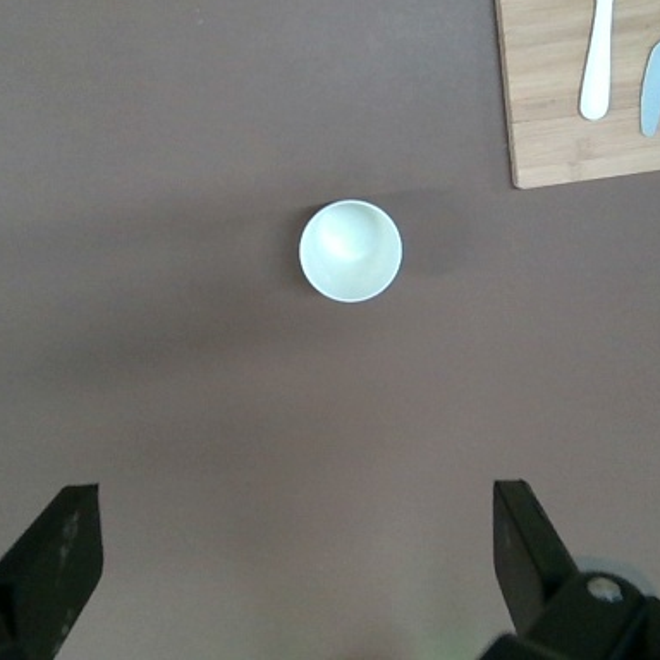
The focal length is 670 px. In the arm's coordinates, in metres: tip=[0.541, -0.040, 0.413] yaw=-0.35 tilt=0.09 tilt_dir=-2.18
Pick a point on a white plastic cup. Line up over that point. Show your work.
White plastic cup: pixel (349, 246)
Spot straight below the gripper: (334, 223)
Error right in the image ≈ 0.013 m
Error up in the image ≈ -0.021 m
Image right, in the arm's axes = (cos(yaw), sin(yaw)) = (cos(-0.35), sin(-0.35)) = (0.939, -0.343)
Image up, in the arm's axes = (-sin(yaw), cos(yaw)) = (0.343, 0.939)
Move = error right · image right + error up · image up = 0.013 · (0.939, -0.343) + (-0.021) · (0.343, 0.939) = (0.005, -0.024) m
Target = tip + move = (0.541, -0.040) + (0.005, -0.024) = (0.546, -0.064) m
Distance to move = √(0.005² + (-0.024)²) = 0.025 m
Lined up before the move (within 0.02 m)? 0.025 ≥ 0.02, so no
